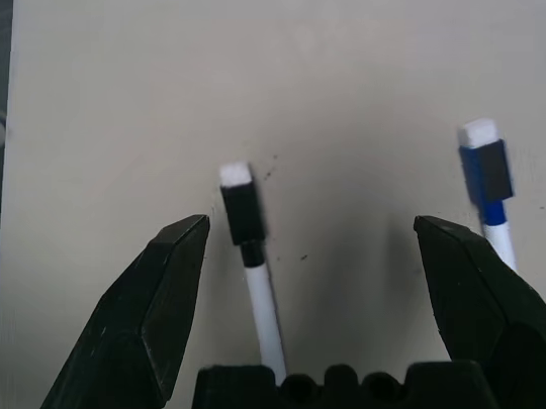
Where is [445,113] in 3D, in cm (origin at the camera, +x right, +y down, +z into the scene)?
(6.4, -3.4, 14.9)

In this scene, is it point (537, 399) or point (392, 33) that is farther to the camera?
point (392, 33)

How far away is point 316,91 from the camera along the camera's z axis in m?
0.14

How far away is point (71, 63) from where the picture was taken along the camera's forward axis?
0.14 m

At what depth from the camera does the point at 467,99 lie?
0.15m

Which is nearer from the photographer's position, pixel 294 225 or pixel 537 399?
pixel 537 399

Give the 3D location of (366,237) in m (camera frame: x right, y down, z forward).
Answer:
(0.037, 0.013, 0.161)

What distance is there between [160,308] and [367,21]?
0.383 feet

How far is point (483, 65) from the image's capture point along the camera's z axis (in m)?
0.14

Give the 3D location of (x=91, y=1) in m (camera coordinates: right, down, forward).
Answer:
(-0.061, -0.068, 0.130)

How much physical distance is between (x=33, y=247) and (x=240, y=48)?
4.25 inches

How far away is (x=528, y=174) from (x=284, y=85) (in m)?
0.10

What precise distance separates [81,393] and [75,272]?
4.10 inches

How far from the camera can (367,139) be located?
150mm

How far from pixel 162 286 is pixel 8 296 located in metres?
0.11

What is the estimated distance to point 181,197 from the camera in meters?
0.15

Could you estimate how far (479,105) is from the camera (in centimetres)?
14.9

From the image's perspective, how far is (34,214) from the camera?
14.8 centimetres

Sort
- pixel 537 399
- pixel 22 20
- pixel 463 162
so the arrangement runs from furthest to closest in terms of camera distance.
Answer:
pixel 463 162 → pixel 22 20 → pixel 537 399

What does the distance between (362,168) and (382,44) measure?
45 mm

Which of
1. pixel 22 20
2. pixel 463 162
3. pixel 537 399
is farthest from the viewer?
pixel 463 162

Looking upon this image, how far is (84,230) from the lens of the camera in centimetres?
15.2
